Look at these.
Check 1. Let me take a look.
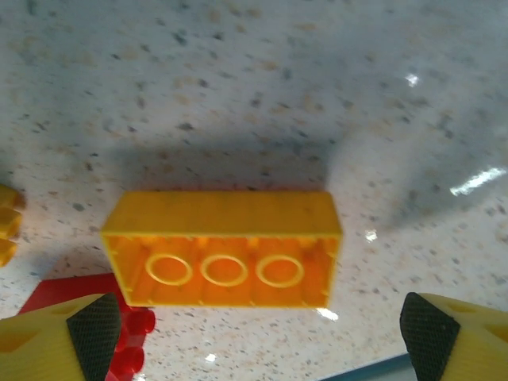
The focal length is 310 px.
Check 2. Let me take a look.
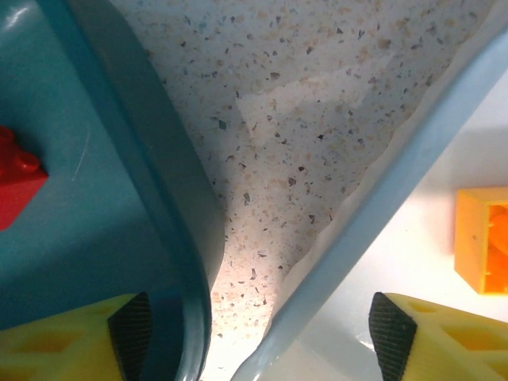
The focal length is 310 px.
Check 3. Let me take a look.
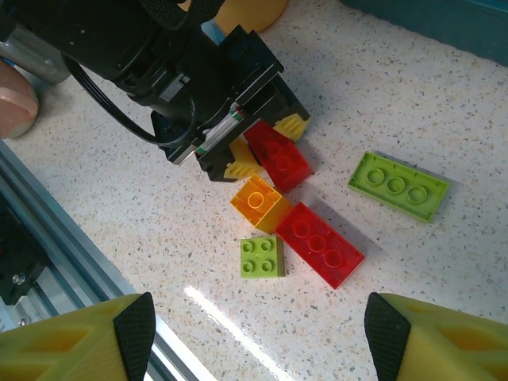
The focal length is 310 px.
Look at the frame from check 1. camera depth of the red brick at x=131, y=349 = 11.7 centimeters
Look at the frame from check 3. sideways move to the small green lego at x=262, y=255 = right 0.4 centimeters
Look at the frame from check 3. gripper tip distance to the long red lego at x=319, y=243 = 14.6 centimeters
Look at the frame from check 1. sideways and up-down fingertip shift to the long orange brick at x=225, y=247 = left 1.0 centimeters, up 2.0 centimeters
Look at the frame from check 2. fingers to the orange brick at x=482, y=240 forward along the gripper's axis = 1.5 centimeters
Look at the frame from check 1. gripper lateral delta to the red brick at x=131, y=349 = left 4.8 centimeters
